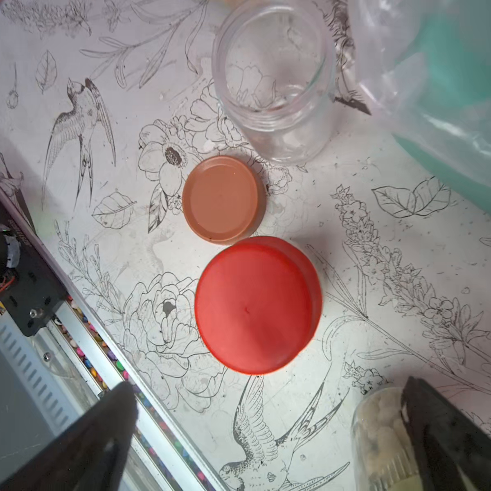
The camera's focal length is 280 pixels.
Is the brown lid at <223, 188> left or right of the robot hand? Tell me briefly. My answer: left.
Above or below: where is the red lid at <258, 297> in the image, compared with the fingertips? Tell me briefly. In the image, the red lid at <258, 297> is above the fingertips.
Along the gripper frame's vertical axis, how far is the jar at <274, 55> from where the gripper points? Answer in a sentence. Shift 0.109 metres up.
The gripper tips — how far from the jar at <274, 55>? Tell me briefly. Close to 0.192 metres.
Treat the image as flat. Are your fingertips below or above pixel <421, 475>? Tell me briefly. In the image, the fingertips are above pixel <421, 475>.
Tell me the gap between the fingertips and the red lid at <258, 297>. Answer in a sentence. The red lid at <258, 297> is 0.053 metres away.
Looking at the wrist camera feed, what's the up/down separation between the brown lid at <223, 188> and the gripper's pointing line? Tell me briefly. A correction of 0.010 metres up.
